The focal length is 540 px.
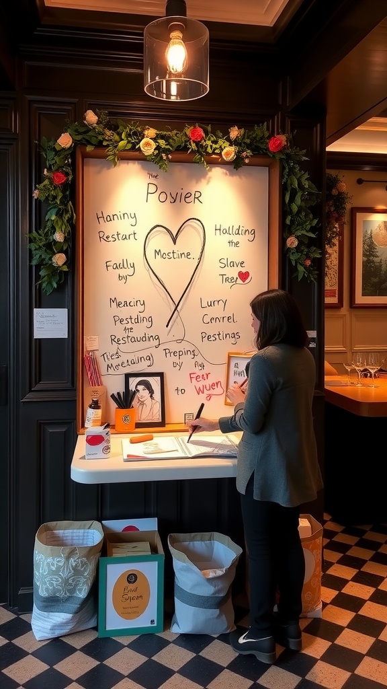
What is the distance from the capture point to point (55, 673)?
86.0 inches

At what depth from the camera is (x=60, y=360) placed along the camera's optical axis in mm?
2713

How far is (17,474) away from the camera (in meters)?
2.69

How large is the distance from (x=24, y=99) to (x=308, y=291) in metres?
1.73

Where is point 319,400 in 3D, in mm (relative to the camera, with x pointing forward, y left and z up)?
(2961, -694, -309)

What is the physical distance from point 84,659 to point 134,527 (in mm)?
630

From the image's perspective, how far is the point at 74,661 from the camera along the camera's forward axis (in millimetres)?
2262

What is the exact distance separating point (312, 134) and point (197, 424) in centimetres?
168

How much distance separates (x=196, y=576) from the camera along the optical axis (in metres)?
2.36

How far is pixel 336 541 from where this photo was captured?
3.50m

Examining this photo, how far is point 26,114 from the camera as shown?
2619mm

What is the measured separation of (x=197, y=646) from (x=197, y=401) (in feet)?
3.77

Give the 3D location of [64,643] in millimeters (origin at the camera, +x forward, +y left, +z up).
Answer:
(2393, 572, -1329)

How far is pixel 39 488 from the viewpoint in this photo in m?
2.71

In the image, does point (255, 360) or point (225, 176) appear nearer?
point (255, 360)

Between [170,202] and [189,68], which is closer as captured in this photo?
[189,68]

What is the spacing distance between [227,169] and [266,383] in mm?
1316

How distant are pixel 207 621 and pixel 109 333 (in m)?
1.44

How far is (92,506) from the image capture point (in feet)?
9.07

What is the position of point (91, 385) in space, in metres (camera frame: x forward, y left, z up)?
(2.75, 0.52, -0.21)

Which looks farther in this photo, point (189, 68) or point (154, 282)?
point (154, 282)
